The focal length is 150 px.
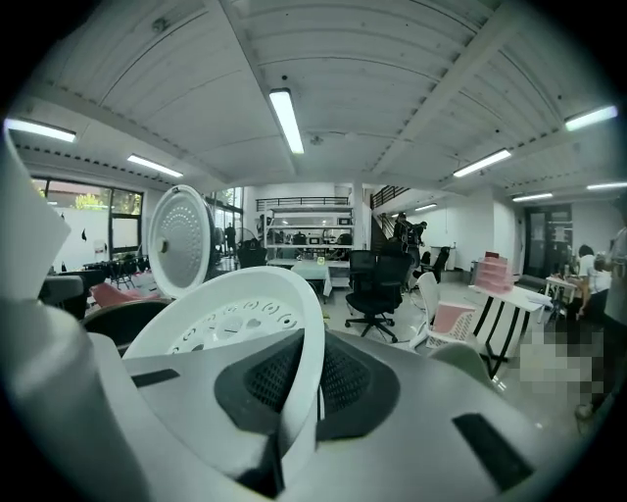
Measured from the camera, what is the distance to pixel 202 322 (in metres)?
0.145

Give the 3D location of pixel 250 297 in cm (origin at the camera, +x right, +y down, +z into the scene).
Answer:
(-7.1, 4.7, 15.5)

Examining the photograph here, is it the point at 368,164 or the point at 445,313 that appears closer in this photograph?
the point at 445,313

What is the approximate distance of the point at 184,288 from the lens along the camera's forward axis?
0.872ft

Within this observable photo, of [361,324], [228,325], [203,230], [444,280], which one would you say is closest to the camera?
[228,325]

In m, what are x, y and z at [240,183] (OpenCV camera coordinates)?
(-1.927, -1.891, 3.431)

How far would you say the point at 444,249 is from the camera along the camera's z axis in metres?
2.561

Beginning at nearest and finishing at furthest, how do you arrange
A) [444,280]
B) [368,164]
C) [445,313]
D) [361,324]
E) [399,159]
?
1. [445,313]
2. [361,324]
3. [399,159]
4. [368,164]
5. [444,280]

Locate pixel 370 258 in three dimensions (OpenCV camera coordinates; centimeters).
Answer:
(98.7, 4.7, 246.0)

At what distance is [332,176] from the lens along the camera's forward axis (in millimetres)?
3333

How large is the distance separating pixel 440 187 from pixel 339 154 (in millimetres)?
2904

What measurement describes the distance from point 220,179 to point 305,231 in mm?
2547

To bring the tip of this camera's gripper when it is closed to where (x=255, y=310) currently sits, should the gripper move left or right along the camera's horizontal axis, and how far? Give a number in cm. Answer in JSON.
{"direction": "left", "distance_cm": 5.6}

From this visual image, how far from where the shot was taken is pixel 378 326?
161.1cm

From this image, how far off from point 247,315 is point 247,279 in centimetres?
3.9

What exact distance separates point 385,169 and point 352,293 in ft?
9.236

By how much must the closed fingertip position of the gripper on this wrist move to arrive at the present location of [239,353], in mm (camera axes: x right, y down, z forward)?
(-33, -1, -41)

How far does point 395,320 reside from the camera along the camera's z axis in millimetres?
1877

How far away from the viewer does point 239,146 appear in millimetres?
2107

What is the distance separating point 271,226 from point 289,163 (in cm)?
141.7

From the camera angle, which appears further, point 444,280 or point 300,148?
point 444,280

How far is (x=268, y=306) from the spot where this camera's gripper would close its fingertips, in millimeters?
56

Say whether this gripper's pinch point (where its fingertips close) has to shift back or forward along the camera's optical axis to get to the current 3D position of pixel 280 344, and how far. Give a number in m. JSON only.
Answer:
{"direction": "back", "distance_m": 0.025}

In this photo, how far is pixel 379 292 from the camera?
5.594 ft

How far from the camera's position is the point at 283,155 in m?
2.515

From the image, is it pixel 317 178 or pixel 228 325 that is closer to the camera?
pixel 228 325

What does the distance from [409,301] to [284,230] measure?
308.2 cm
